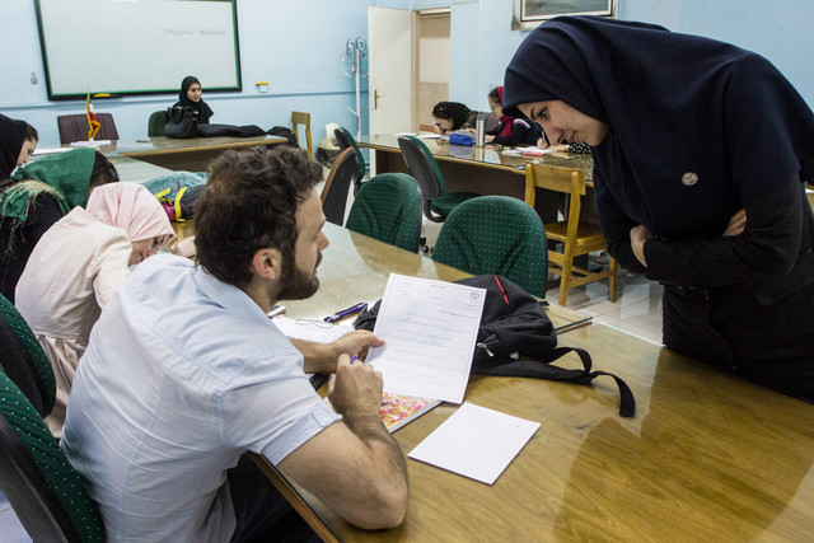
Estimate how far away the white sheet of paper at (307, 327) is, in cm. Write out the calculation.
Edges: (271, 319), (350, 331)
Actual size parallel to the image plane ≈ 19.5 cm
Apparent size = sqrt((350 - 271)^2 + (331 - 319)^2) = 80 px
Focal length ≈ 610 px
Distance from the camera = focal length * actual size / apparent size = 610 * 19.5 / 80 = 148.7 cm
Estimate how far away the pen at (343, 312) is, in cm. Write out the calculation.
Edges: (324, 322), (368, 304)
Actual size parallel to the image plane ≈ 12.3 cm
Apparent size = sqrt((368 - 324)^2 + (322 - 304)^2) = 48 px
Distance from the camera = focal length * actual size / apparent size = 610 * 12.3 / 48 = 156.3 cm
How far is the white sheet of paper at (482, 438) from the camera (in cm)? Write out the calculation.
Edges: (407, 455), (540, 424)
Actual size parallel to the image plane ≈ 23.3 cm
Apparent size = sqrt((540 - 407)^2 + (455 - 424)^2) = 137 px
Distance from the camera = focal length * actual size / apparent size = 610 * 23.3 / 137 = 103.7 cm
